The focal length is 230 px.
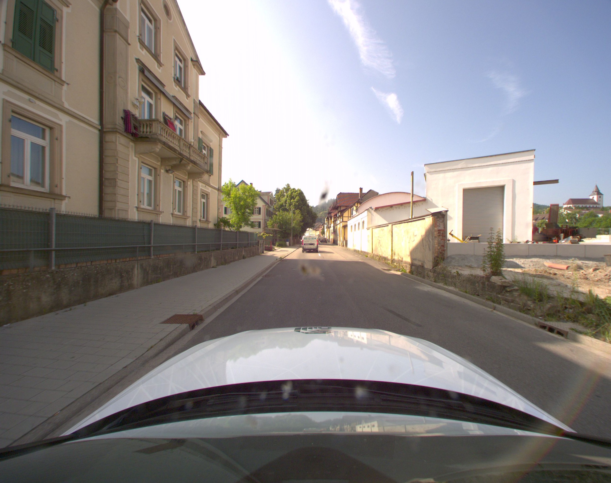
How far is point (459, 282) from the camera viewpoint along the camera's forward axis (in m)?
7.05

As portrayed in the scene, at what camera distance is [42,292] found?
3978 mm

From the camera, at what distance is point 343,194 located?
4839cm

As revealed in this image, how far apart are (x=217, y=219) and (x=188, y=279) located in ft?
40.4

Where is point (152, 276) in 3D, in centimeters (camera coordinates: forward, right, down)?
(667, -457, 104)

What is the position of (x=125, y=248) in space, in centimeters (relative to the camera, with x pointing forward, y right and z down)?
(591, -476, 21)

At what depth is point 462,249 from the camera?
8.67 m

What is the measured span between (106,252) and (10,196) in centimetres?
352

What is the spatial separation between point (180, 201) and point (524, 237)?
2148 cm

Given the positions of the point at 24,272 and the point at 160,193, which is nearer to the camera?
the point at 24,272

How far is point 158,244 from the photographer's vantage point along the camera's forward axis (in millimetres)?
7195

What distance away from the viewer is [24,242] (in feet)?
12.7

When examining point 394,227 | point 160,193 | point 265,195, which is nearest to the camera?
point 160,193

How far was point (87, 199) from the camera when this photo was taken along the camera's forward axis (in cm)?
817

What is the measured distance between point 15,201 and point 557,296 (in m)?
13.3

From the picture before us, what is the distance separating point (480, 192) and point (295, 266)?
555 inches

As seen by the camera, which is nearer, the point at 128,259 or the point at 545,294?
the point at 545,294

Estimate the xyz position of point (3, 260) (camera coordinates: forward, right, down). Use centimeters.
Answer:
(362, -485, 32)

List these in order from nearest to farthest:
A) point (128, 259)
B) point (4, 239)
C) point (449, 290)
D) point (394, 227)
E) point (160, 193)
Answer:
point (4, 239), point (128, 259), point (449, 290), point (160, 193), point (394, 227)

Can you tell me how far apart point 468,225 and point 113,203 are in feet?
67.1

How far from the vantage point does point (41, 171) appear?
24.1ft

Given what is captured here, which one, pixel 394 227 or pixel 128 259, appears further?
pixel 394 227

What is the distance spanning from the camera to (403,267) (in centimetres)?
1146
